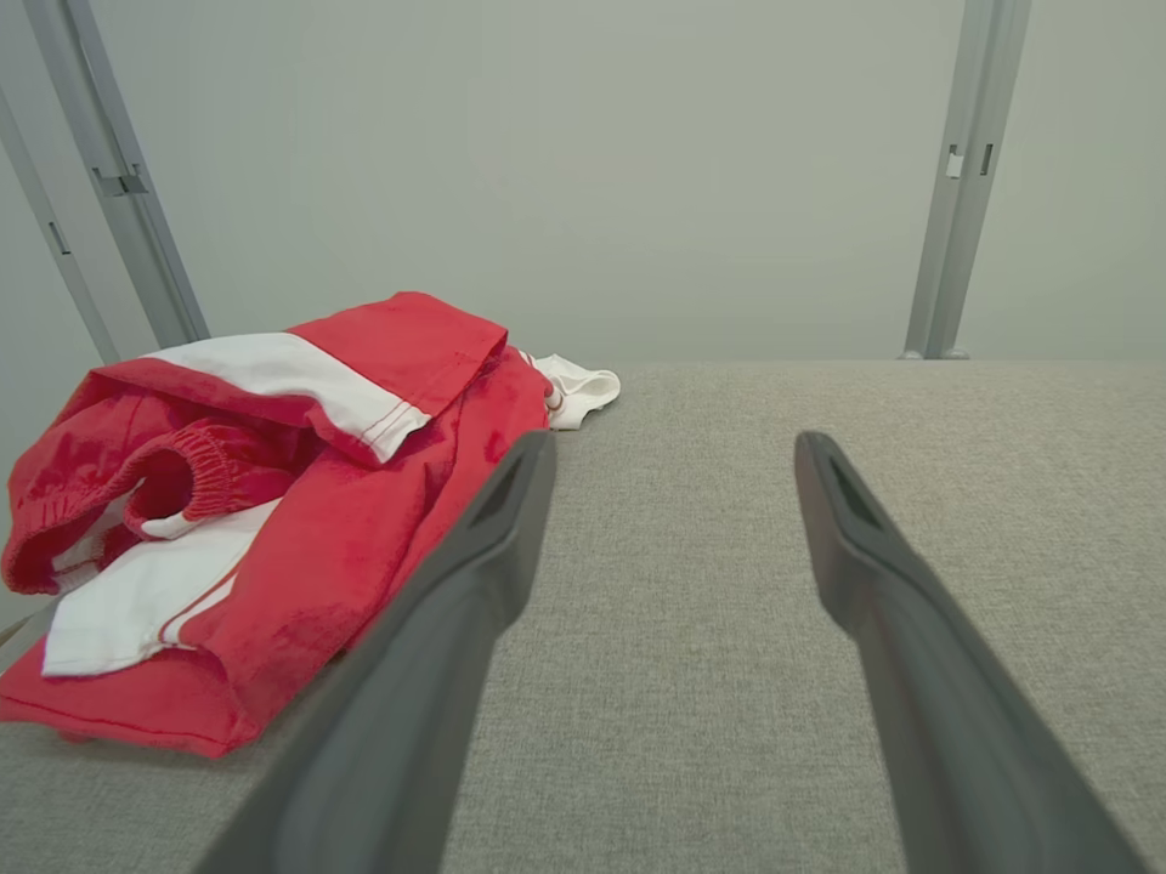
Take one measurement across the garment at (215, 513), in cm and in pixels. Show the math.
Actual size ≈ 28.4 cm
Edge pixels: (32, 720), (411, 293)
Size in pixels = sqrt((411 - 32)^2 + (720 - 293)^2) = 571 px
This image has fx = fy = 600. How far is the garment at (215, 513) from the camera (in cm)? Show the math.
Depth = focal length * actual size / size in pixels = 600 * 28.4 / 571 = 29.8 cm
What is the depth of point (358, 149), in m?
0.70
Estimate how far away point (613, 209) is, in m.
0.74
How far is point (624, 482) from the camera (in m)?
0.33
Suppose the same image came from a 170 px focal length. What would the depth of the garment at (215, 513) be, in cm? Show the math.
Depth = focal length * actual size / size in pixels = 170 * 28.4 / 571 = 8.5 cm
